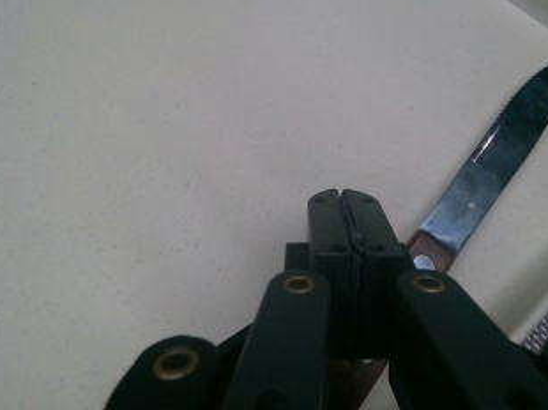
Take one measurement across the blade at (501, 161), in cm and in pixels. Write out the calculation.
True size: about 1.4 cm
Edge pixels: (477, 145), (515, 171)
Size in the image = sqrt((515 - 477)^2 + (171 - 145)^2) = 46 px
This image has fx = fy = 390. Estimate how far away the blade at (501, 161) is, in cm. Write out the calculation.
Distance = focal length * true size / size in the image = 390 * 1.4 / 46 = 11.9 cm
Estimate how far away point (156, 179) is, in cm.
11.9
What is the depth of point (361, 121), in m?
0.134
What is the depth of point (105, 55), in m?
0.141
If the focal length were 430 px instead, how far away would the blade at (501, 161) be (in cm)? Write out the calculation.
Distance = focal length * true size / size in the image = 430 * 1.4 / 46 = 13.1 cm
